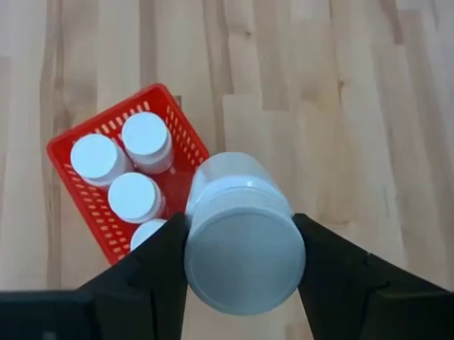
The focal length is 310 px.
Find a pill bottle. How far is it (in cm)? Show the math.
Location: (244, 240)
Edge pixels: (188, 234), (300, 234)
Span in pixels = 300 - 188 = 112 px
True span ≈ 3.1 cm
Depth = focal length * true span / span in pixels = 310 * 3.1 / 112 = 8.6 cm
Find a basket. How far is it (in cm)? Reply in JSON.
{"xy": [65, 159], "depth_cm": 25.5}
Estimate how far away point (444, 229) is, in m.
0.320
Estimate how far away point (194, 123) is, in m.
0.323
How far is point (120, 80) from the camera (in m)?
0.326
